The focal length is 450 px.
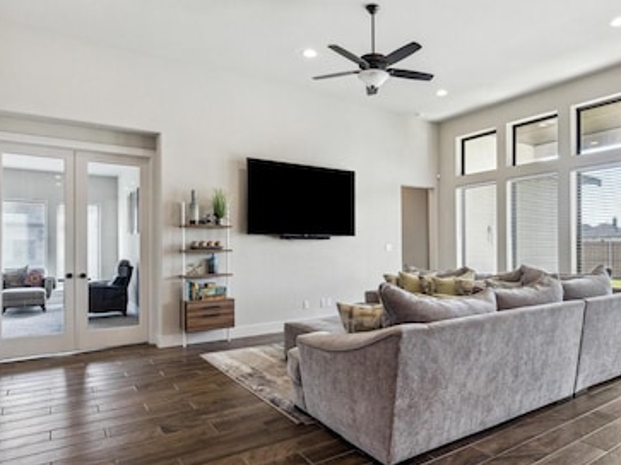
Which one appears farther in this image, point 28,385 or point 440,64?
point 440,64

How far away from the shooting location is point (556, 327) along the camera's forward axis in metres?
2.89

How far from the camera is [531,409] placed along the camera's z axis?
9.63 ft

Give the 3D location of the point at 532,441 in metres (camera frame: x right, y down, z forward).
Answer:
(1.33, 1.25, 2.55)

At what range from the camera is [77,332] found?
17.2ft

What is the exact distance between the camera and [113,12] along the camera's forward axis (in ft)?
14.9

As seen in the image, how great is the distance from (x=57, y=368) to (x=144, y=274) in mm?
1397

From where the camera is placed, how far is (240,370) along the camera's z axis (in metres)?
4.32

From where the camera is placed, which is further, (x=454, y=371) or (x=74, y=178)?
(x=74, y=178)

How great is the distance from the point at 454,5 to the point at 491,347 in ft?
10.5

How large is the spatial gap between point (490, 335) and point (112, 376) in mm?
3376

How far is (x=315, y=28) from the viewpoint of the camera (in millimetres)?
4693

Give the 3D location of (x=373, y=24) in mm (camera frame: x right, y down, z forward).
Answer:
(651, -2058, 4548)

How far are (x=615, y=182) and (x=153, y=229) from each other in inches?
228

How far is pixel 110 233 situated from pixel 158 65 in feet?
6.68

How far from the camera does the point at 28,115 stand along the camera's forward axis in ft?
16.2

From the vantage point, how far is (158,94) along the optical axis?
217 inches

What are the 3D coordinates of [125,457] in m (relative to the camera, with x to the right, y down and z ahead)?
(-1.03, 1.28, 2.60)

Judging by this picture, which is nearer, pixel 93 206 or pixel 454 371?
pixel 454 371

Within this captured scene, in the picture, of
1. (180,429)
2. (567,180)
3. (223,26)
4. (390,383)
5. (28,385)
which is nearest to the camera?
(390,383)

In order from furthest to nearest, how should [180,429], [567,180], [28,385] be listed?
1. [567,180]
2. [28,385]
3. [180,429]

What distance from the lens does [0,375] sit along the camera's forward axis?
439 cm

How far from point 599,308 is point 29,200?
5525 millimetres
